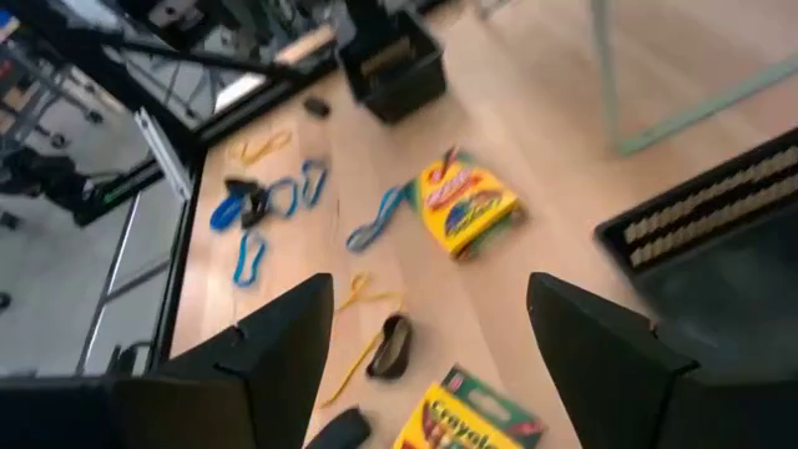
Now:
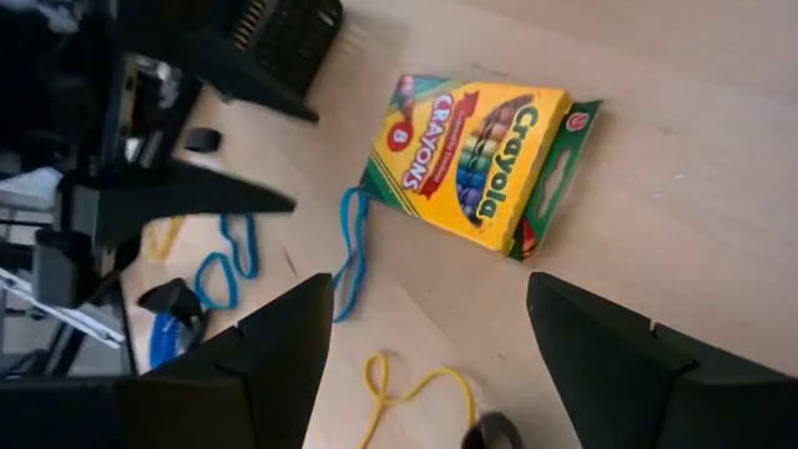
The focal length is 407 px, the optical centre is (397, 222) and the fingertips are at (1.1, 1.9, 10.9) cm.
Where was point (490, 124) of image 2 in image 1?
[480, 194]
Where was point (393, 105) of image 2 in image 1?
[442, 158]
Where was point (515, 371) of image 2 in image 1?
[428, 308]
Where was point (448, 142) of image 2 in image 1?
[457, 191]
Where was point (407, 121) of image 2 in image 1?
[444, 170]
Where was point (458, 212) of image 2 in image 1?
[442, 226]
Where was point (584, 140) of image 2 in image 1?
[512, 226]
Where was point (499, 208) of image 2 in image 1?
[459, 234]
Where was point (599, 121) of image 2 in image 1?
[524, 221]
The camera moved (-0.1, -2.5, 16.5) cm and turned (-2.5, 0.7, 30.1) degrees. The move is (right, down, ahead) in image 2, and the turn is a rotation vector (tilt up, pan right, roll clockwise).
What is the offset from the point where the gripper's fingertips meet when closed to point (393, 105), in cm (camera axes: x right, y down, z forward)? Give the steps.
Same point in image 1: (442, 158)
Lens distortion: small
Corrected for the turn = (442, 158) rotated by (2.5, -0.7, -30.1) degrees = (395, 128)
Parallax in y = 128 - 105 = 23 px
Pixels from centre = 128 - 222 = -94 px
Depth = (focal length × move down - pixels from centre × move ahead) / parallax = (407 × (-2.5) - (-94) × 16.5) / 23 = (-1017.5 - (-1551)) / 23 = 533.5 / 23 = 23.2 cm
Right of the camera = (x - centre x) × depth / focal length = (393 - 397) × 23.2 / 407 = -0.2 cm
Down from the camera = (y - centre y) × depth / focal length = (105 - 222) × 23.2 / 407 = -6.7 cm
From the fingertips = (right, down, depth) - fingertips = (-0.2, -6.7, 23.2) - (1.1, 1.9, 10.9) = (-1.3, -8.6, 12.3) cm
Is that point where the fingertips would close? no
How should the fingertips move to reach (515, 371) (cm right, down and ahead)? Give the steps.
Same point in image 1: (428, 308)
Lens distortion: small
Corrected for the turn = (428, 308) rotated by (2.5, -0.7, -30.1) degrees = (457, 265)
Parallax in y = 265 - 371 = -106 px
Pixels from centre = 265 - 222 = 43 px
Depth = (focal length × move down - pixels from centre × move ahead) / parallax = (407 × (-2.5) - 43 × 16.5) / (-106) = (-1017.5 - 709.5) / (-106) = -1727 / (-106) = 16.3 cm
Right of the camera = (x - centre x) × depth / focal length = (515 - 397) × 16.3 / 407 = 4.7 cm
Down from the camera = (y - centre y) × depth / focal length = (371 - 222) × 16.3 / 407 = 6.0 cm
From the fingertips = (right, down, depth) - fingertips = (4.7, 6.0, 16.3) - (1.1, 1.9, 10.9) = (3.6, 4.1, 5.4) cm
Is that point where the fingertips would close? no
